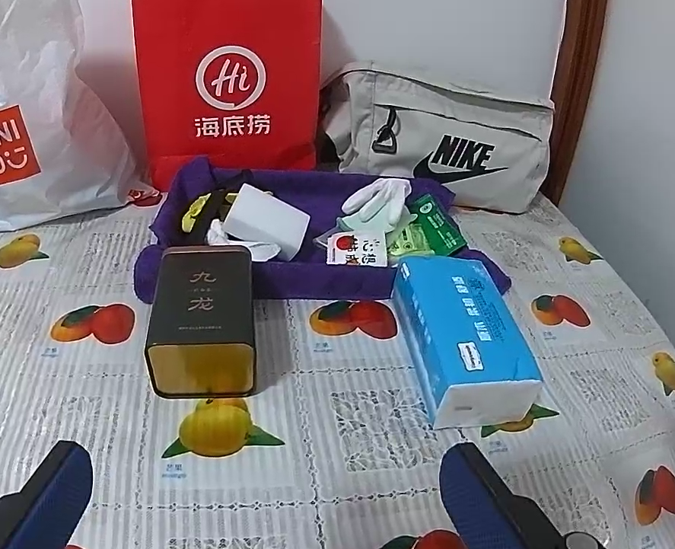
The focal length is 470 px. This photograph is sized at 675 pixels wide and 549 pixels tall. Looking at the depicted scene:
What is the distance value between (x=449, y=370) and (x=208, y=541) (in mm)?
205

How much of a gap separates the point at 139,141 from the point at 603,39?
2.697 ft

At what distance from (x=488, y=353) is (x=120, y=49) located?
1.997 ft

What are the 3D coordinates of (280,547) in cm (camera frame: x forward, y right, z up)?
(26.0, -3.2, -17.3)

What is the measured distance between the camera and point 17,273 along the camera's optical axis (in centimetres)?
43.3

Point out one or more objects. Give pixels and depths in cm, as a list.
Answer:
- blue tissue pack (465, 339): 35.5 cm
- white sponge block (271, 221): 47.6 cm
- purple cloth (313, 274): 44.3 cm
- grey Nike pouch (442, 141): 60.9 cm
- white Miniso bag (8, 126): 39.5 cm
- dark tin (202, 320): 32.9 cm

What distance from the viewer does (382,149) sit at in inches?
24.10

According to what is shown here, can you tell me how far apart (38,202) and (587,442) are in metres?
0.636

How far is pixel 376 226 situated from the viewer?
0.514 meters

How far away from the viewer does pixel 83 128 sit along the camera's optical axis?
0.460 metres

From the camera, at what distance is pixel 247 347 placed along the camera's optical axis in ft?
1.057

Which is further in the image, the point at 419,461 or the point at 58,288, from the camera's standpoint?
the point at 58,288

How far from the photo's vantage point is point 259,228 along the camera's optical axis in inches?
18.42

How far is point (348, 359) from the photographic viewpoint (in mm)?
404

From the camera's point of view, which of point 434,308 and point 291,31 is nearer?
point 434,308

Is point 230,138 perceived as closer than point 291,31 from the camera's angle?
No

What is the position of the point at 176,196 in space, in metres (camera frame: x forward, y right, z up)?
(0.532, -0.189, 0.097)

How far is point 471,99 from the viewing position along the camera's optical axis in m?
0.617
